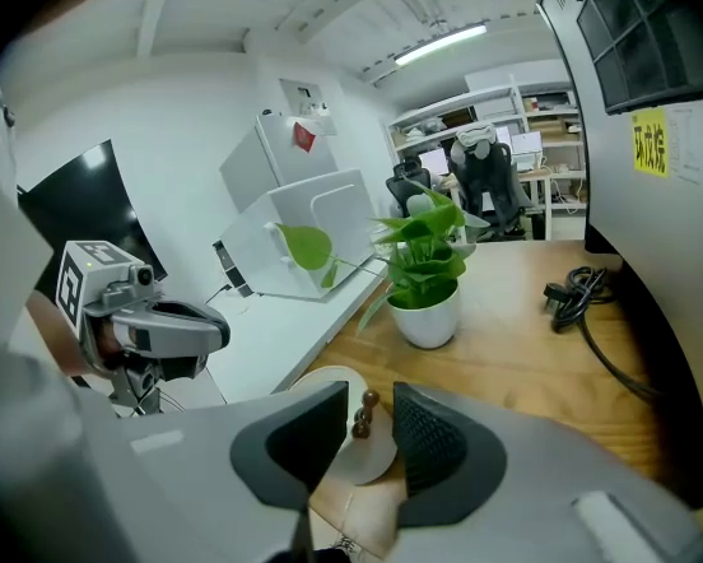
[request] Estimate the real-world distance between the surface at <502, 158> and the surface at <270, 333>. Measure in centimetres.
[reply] 175.5 cm
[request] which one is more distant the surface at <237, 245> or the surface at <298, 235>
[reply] the surface at <237, 245>
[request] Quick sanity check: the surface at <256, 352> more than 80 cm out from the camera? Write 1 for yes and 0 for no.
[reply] 0
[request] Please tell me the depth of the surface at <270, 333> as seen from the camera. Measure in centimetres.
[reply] 41.3 cm
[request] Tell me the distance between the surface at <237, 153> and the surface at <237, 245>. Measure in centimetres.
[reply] 80.5 cm
